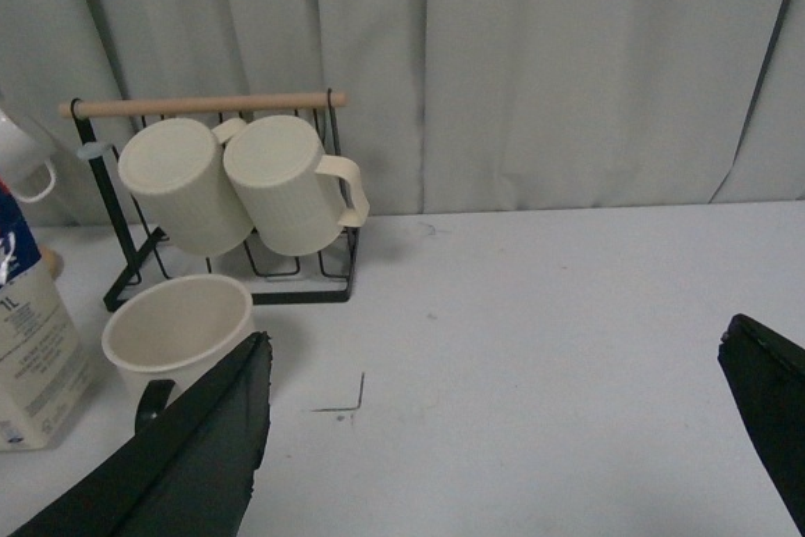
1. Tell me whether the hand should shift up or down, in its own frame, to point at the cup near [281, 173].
Move the gripper down.
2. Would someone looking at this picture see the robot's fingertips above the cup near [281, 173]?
No.
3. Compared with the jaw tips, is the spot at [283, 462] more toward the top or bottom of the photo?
The spot at [283, 462] is closer to the bottom edge than the jaw tips.
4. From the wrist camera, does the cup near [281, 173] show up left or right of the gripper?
Left, that's it.
